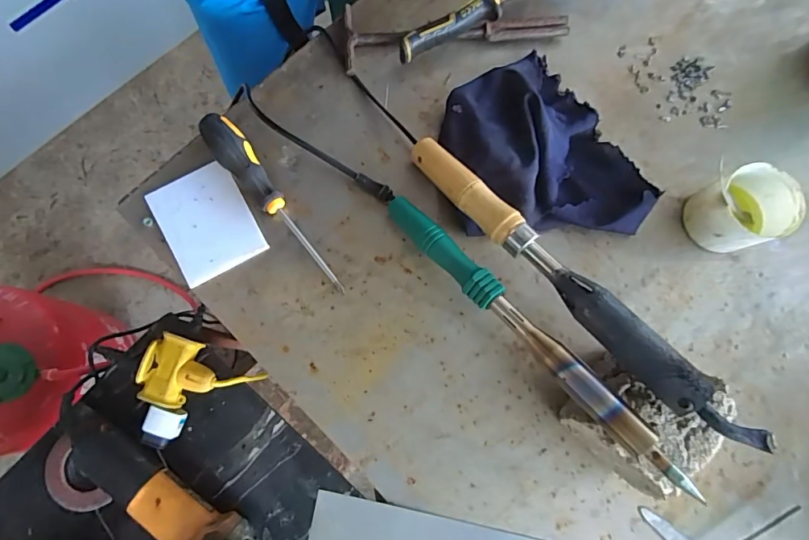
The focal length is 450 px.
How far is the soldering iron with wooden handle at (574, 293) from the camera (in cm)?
35.5
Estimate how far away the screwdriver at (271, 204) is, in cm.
41.1
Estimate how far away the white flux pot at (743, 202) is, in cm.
39.9
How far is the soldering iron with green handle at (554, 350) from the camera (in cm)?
35.3
